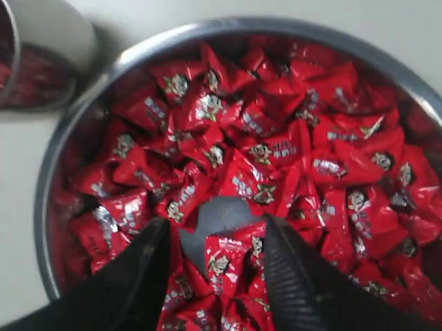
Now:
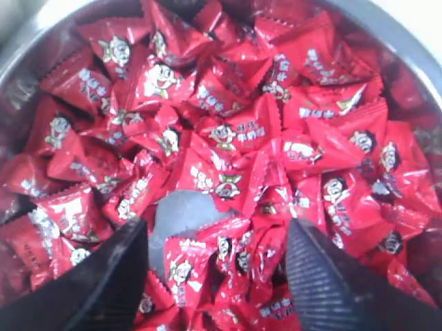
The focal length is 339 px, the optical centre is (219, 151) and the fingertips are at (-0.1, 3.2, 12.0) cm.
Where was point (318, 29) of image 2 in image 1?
[344, 73]
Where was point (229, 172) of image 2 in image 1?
[266, 182]
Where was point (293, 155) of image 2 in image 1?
[322, 170]
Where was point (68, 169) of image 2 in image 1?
[132, 175]
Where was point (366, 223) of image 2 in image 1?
[385, 229]
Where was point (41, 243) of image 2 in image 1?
[102, 236]
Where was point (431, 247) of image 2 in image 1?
out of view
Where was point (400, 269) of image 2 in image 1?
[415, 270]
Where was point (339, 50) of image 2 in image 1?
[362, 88]
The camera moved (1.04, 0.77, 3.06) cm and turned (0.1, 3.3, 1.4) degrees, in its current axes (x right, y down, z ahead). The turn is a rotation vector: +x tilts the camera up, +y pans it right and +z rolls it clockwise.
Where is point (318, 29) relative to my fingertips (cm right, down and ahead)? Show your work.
Match in image 1: (344, 73)
Lens distortion: small
Without the rotation = (344, 73) rotated by (-0.1, -3.3, -1.4) degrees = (320, 72)
Shift in y = 72 - 29 = 43 px
Pixels from centre = 72 - 151 = -79 px
Depth = (focal length × move down - pixels from centre × move ahead) / shift = (339 × 0.77 - (-79) × 3.06) / 43 = (261.03 - (-241.74)) / 43 = 502.77 / 43 = 11.7 cm
Right of the camera = (x - centre x) × depth / focal length = (318 - 219) × 11.7 / 339 = 3.4 cm
Down from the camera = (y - centre y) × depth / focal length = (29 - 151) × 11.7 / 339 = -4.2 cm
Offset = (right, down, depth) - fingertips = (3.4, -4.2, 11.7) - (-0.1, 3.2, 12.0) = (3.5, -7.4, -0.3) cm
Between the fingers? no
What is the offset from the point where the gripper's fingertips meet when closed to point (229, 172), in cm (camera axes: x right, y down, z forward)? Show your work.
Match in image 1: (266, 182)
Lens distortion: small
Without the rotation = (266, 182) rotated by (-0.1, -3.3, -1.4) degrees = (247, 181)
Shift in x = 247 - 229 = 18 px
Pixels from centre = 247 - 219 = 28 px
Depth = (focal length × move right - pixels from centre × move ahead) / shift = (339 × 1.04 - 28 × 3.06) / 18 = (352.56 - 85.68) / 18 = 266.88 / 18 = 14.8 cm
Right of the camera = (x - centre x) × depth / focal length = (229 - 219) × 14.8 / 339 = 0.4 cm
Down from the camera = (y - centre y) × depth / focal length = (172 - 151) × 14.8 / 339 = 0.9 cm
Offset = (right, down, depth) - fingertips = (0.4, 0.9, 14.8) - (-0.1, 3.2, 12.0) = (0.5, -2.3, 2.8) cm
Between the fingers? no
